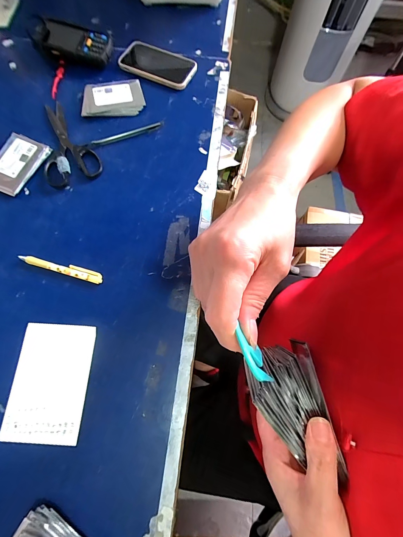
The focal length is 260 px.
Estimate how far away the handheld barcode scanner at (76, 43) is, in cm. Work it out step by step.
Edges: (30, 32), (111, 53)
Physical size across the line of sight ≈ 17.0 cm
Size in pixels = sqrt((111 - 30)^2 + (53 - 32)^2) = 84 px
Depth = focal length * physical size / size in pixels = 260 * 17.0 / 84 = 52.6 cm
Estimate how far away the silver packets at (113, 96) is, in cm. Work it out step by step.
Edges: (81, 106), (144, 99)
Physical size across the line of sight ≈ 12.2 cm
Size in pixels = sqrt((144 - 81)^2 + (106 - 99)^2) = 63 px
Depth = focal length * physical size / size in pixels = 260 * 12.2 / 63 = 50.3 cm
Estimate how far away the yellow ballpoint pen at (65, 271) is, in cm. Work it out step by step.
Edges: (19, 255), (103, 280)
Physical size across the line of sight ≈ 13.2 cm
Size in pixels = sqrt((103 - 19)^2 + (280 - 255)^2) = 88 px
Depth = focal length * physical size / size in pixels = 260 * 13.2 / 88 = 39.0 cm
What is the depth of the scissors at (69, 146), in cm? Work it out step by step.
Edges: (57, 102), (57, 188)
Physical size across the line of sight ≈ 15.6 cm
Size in pixels = 188 - 102 = 86 px
Depth = focal length * physical size / size in pixels = 260 * 15.6 / 86 = 47.2 cm
